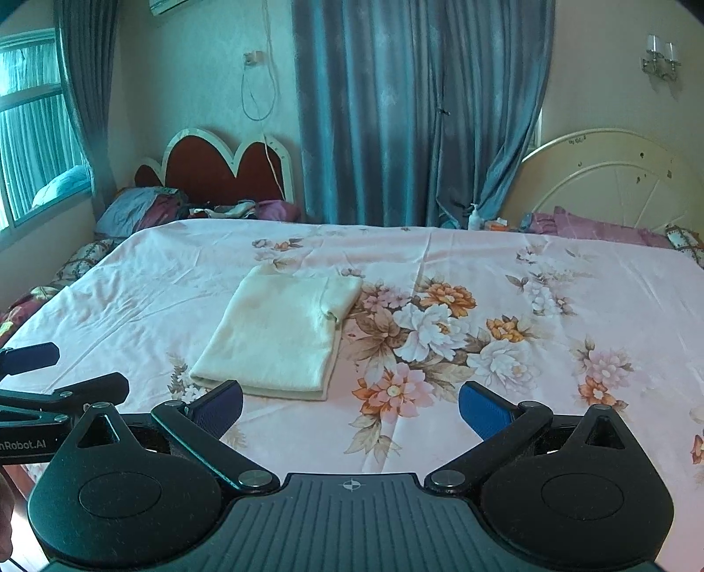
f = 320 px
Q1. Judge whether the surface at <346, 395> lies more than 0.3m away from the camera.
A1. Yes

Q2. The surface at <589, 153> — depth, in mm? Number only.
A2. 1340

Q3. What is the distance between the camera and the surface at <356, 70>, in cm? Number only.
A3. 144

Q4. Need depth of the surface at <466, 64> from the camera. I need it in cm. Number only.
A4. 131

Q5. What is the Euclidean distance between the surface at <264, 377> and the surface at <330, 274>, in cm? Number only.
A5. 30

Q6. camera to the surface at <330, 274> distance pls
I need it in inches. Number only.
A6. 25

